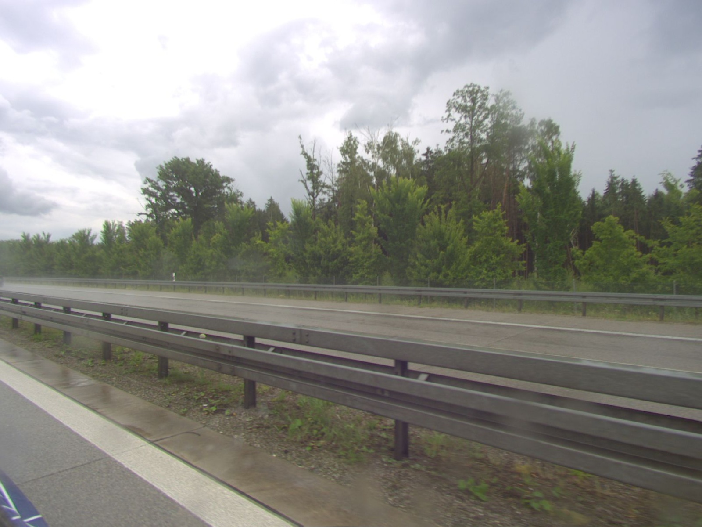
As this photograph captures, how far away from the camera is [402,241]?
22397 millimetres

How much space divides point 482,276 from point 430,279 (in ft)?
7.61

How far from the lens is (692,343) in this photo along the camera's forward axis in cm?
895

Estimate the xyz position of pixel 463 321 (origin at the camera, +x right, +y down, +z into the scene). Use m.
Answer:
(3.31, 1.67, 12.96)

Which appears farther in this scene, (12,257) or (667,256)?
(12,257)

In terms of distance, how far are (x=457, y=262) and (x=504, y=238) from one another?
2811 mm

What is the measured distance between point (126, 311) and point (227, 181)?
202 ft

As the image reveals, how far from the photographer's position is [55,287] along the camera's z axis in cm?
4616

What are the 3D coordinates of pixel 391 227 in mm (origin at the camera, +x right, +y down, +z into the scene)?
(2038, -1784, 22270)

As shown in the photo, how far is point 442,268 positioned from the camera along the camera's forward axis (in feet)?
67.5

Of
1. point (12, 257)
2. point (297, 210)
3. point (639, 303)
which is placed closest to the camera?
point (639, 303)

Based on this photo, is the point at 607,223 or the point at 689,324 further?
the point at 607,223

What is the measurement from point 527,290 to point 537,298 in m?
0.38

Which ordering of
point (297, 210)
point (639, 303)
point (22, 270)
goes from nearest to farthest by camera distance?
point (639, 303) → point (297, 210) → point (22, 270)

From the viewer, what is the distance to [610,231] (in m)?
16.5

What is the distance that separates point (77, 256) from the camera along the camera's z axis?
4990cm

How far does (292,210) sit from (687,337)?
831 inches

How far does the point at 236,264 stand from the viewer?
1213 inches

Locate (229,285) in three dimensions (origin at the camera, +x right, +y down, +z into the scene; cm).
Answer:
(-734, 129, 2627)

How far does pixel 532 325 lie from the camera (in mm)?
11945

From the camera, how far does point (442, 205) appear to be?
67.4 ft

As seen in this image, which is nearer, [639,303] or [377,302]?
[639,303]

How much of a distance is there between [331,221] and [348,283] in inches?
158
